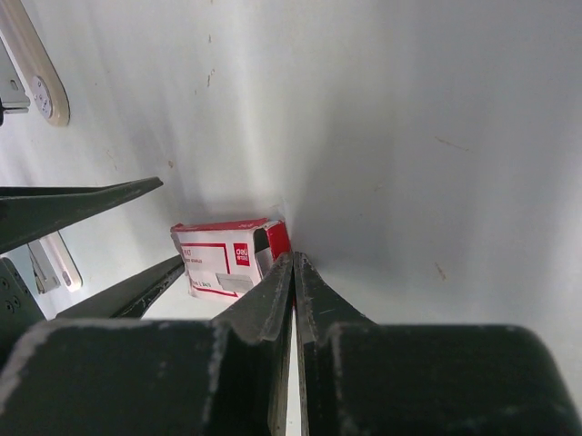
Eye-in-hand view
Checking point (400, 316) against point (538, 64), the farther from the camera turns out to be point (400, 316).
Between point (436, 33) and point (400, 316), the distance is 9.2 centimetres.
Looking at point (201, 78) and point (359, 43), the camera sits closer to point (359, 43).
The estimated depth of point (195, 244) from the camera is 17.7 centimetres.
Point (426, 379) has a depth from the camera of 3.1 centimetres.
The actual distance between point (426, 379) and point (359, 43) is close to 10.0 centimetres.
